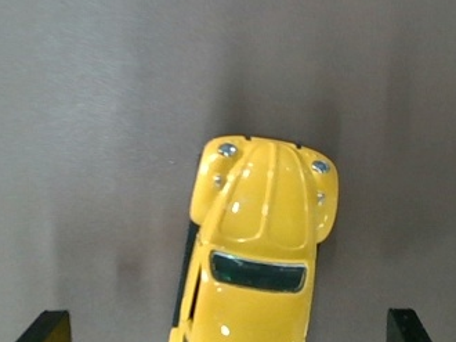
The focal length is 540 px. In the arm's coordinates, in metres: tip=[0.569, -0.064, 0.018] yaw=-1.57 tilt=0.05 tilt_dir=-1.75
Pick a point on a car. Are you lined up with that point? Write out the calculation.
Car: pixel (249, 298)
Going straight down, the gripper lands at: (230, 319)
Error right in the image ~ 0.006 m
Error up in the image ~ 0.009 m
Image right, in the arm's axes = (cos(yaw), sin(yaw)) = (cos(-1.57), sin(-1.57)) = (0.001, -1.000)
Image up, in the arm's axes = (-sin(yaw), cos(yaw)) = (1.000, 0.001)
Move = error right * image right + error up * image up = 0.006 * (0.001, -1.000) + 0.009 * (1.000, 0.001) = (0.009, -0.006) m
Target = tip + move = (0.569, -0.064) + (0.009, -0.006) = (0.578, -0.070) m
Distance to move = sqrt(0.009**2 + (-0.006)**2) = 0.011 m
Lined up (within 0.02 m)? 0.011 < 0.02, so yes
